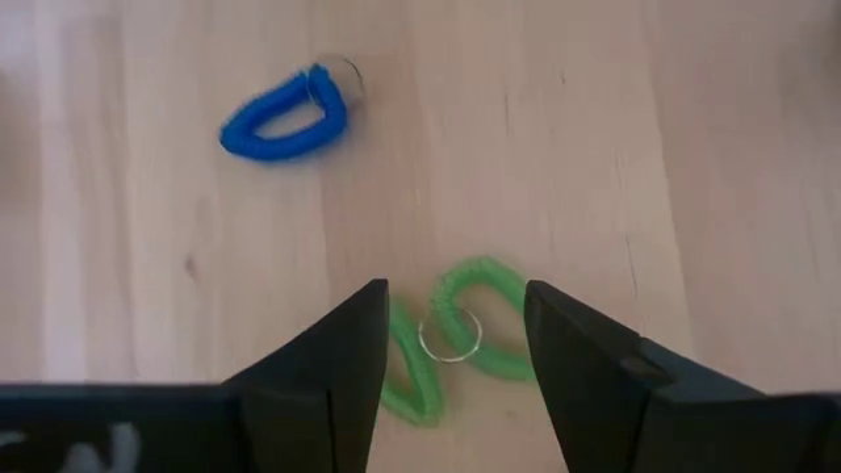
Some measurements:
**Question:** Which sideways move, left or right, gets the gripper away from the light green spring keychain at x=415, y=406?
A. right
B. left
**Answer:** A

**Question:** If the gripper moves right, does it get farther from the blue keychain at x=310, y=86?
A. No
B. Yes
**Answer:** B

**Question:** Relative to the photo, should the blue keychain at x=310, y=86 be pushed down or up so it arrives at the light green spring keychain at x=415, y=406?
A. up
B. down
**Answer:** B

